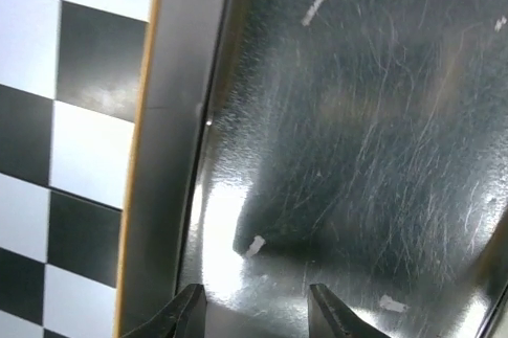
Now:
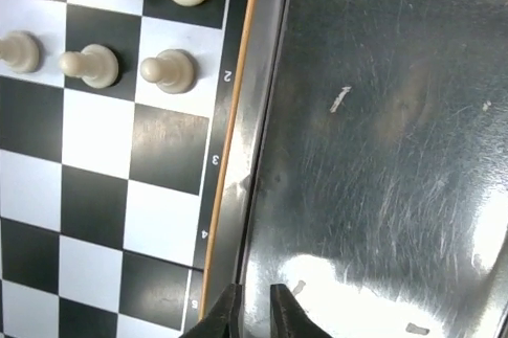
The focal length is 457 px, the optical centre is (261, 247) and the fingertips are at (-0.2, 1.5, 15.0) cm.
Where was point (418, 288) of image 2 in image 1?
[397, 254]
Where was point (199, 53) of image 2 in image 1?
out of view
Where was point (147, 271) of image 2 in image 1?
[77, 214]
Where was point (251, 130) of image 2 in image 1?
[200, 42]
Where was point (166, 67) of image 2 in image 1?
out of view
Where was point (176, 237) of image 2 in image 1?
[107, 172]
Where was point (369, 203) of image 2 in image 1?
[344, 145]
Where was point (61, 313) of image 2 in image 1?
out of view
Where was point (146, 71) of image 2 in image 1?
out of view
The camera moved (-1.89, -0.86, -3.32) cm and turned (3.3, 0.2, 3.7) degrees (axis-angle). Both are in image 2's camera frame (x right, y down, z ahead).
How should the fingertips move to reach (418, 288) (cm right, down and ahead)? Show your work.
Same point in image 1: (397, 254)
Lens distortion: small
Without the rotation = (397, 254) rotated by (-3.3, -0.2, -3.7) degrees = (397, 272)
Shift in x = 397 - 418 = -21 px
Pixels from centre = 397 - 261 = 136 px
Depth = (focal length × move right - pixels from centre × move ahead) / shift = (457 × (-1.89) - 136 × (-3.32)) / (-21) = (-863.73 - (-451.52)) / (-21) = -412.21 / (-21) = 19.6 cm
Right of the camera = (x - centre x) × depth / focal length = (418 - 261) × 19.6 / 457 = 6.7 cm
Down from the camera = (y - centre y) × depth / focal length = (288 - 247) × 19.6 / 457 = 1.8 cm
From the fingertips = (right, down, depth) - fingertips = (6.7, 1.8, 19.6) - (-0.2, 1.5, 15.0) = (6.9, 0.3, 4.6) cm
Is that point where the fingertips would close? no
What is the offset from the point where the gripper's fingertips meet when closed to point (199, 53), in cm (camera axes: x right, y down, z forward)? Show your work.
Same point in image 1: out of view, so can't triangulate
Depth by eye ≈ 16.8 cm
Right of the camera = (x - centre x) × depth / focal length = (199 - 261) × 16.8 / 457 = -2.3 cm
Down from the camera = (y - centre y) × depth / focal length = (53 - 247) × 16.8 / 457 = -7.1 cm
From the fingertips = (right, down, depth) - fingertips = (-2.3, -7.1, 16.8) - (-0.2, 1.5, 15.0) = (-2.1, -8.6, 1.8) cm
Is that point where the fingertips would close? no
